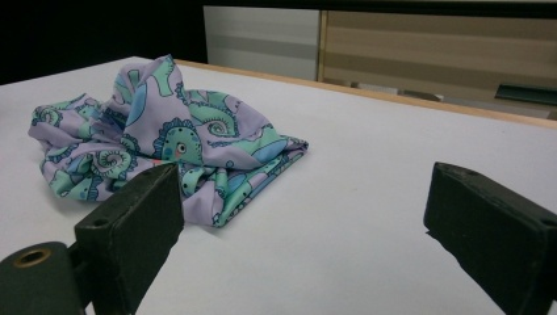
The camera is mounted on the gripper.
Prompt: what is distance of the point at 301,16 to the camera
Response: 141.5 centimeters.

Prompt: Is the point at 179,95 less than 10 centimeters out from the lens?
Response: nope

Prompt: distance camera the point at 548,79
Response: The point at 548,79 sits about 107.6 centimeters away.

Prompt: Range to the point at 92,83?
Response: Roughly 48.6 centimeters from the viewpoint.

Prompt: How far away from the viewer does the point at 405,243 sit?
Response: 18.2 centimeters or so.

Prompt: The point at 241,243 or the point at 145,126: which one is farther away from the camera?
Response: The point at 145,126, I'd say.

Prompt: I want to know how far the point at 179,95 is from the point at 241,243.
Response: Roughly 13.8 centimeters.

